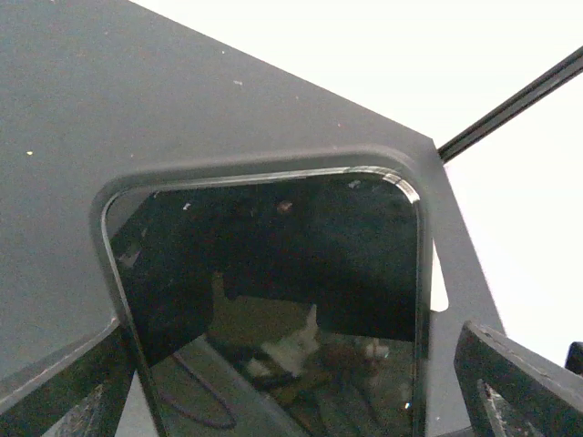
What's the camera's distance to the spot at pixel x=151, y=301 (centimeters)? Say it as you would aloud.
nine centimetres
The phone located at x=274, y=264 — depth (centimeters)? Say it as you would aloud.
nine centimetres
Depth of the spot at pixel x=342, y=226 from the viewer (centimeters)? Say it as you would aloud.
eight centimetres
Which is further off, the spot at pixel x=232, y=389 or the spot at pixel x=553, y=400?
the spot at pixel x=232, y=389
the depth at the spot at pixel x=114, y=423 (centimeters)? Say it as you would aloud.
nine centimetres
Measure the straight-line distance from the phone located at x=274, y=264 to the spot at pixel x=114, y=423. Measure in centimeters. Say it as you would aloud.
six centimetres
